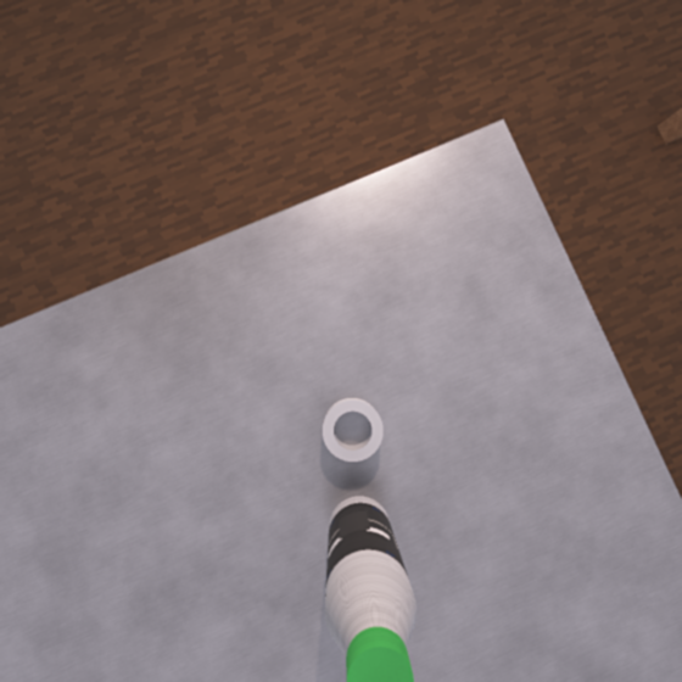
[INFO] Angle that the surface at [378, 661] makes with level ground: 0 deg
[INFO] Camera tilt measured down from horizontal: 87 deg
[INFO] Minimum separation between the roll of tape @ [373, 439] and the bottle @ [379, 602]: 1.4 inches
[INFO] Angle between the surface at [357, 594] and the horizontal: 67 deg
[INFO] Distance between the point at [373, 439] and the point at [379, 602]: 5.0 inches
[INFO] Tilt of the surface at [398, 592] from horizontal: 67 deg
